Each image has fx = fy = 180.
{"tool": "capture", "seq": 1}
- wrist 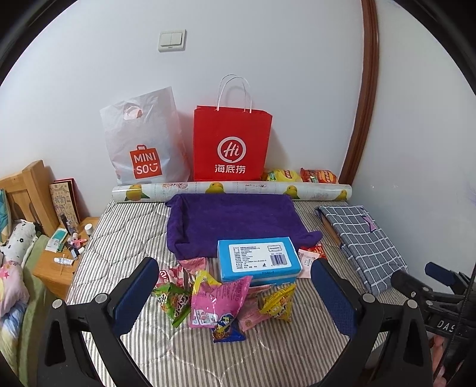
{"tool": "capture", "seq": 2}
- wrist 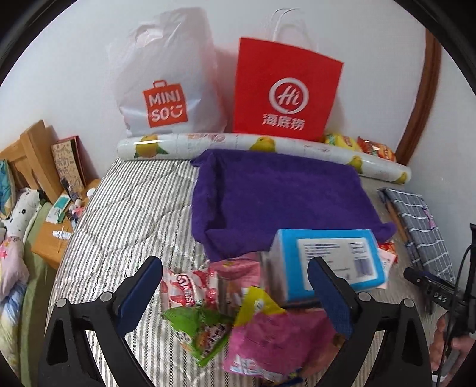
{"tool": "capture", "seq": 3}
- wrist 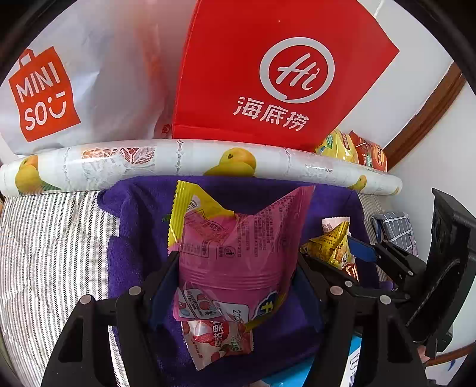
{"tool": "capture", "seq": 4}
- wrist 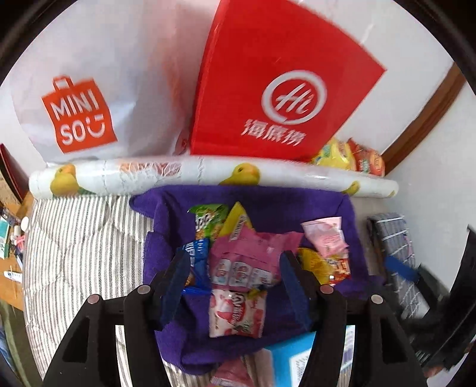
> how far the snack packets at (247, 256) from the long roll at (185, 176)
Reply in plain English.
Best guess: 11.7 centimeters.
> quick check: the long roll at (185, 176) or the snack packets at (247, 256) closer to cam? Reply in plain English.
The snack packets, by the look of it.
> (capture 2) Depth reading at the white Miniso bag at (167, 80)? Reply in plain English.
Around 28.1 centimeters.
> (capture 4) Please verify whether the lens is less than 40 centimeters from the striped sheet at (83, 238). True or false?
true
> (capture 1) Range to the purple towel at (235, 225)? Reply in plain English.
It's about 48.2 centimeters away.
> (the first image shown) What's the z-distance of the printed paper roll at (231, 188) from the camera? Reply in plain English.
About 54.5 centimeters.
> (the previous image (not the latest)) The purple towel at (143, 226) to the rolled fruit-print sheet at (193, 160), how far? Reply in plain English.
approx 7.8 centimeters
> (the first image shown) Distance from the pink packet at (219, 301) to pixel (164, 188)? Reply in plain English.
They're about 37.1 centimeters apart.
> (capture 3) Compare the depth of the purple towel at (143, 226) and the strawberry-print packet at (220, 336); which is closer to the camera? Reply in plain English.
The strawberry-print packet.
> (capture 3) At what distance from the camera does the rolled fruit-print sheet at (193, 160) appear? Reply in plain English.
It's roughly 16.9 centimeters from the lens.
